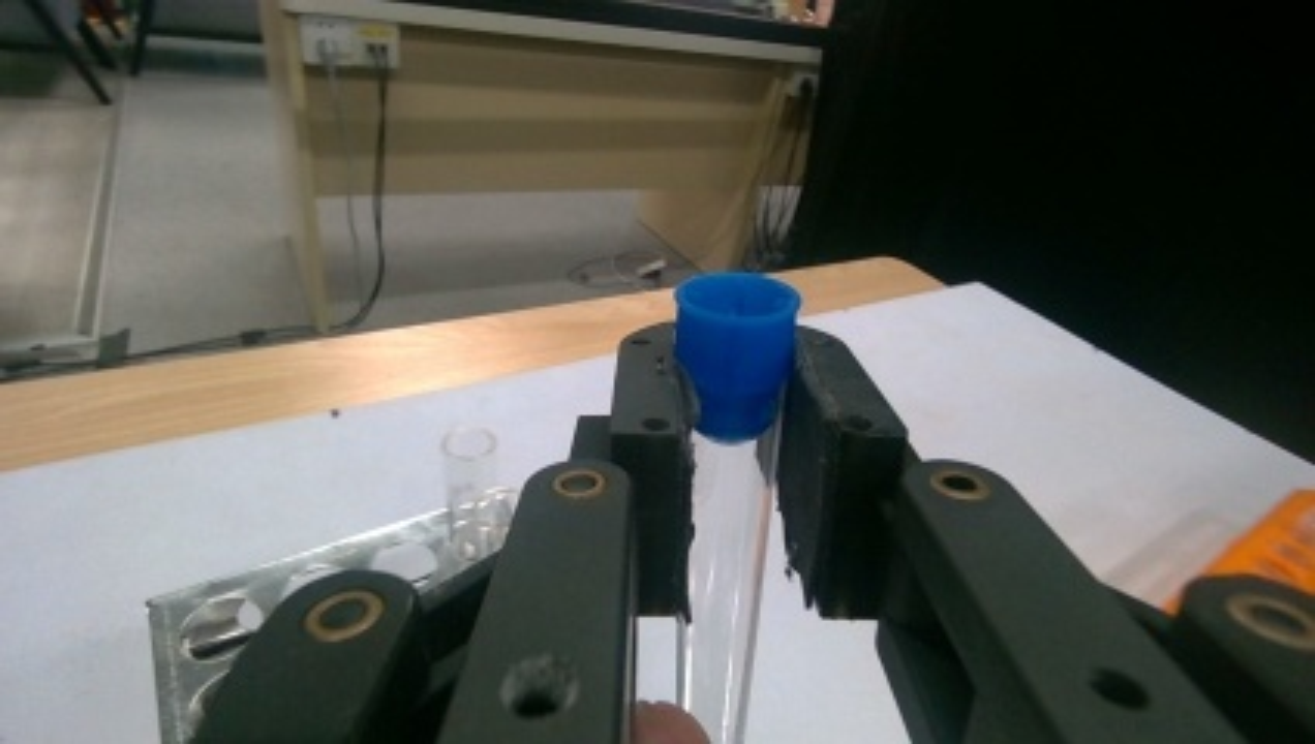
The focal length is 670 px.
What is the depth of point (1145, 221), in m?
1.06
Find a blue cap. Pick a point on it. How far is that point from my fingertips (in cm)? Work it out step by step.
Where the fingertips would meet: at (718, 410), depth ≈ 11.2 cm
Blue cap: at (736, 354), depth ≈ 9.5 cm
Forward = object depth - fingertip depth = 9.5 - 11.2 = -1.7 cm
Right of the fingertips ≈ 0.1 cm
Down from the fingertips ≈ -0.9 cm
Total distance = √(forward² + right² + down²) = √((-1.7)² + 0.1² + (-0.9)²) = 1.9 cm
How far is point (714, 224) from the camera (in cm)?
206.6
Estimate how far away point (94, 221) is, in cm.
183.1
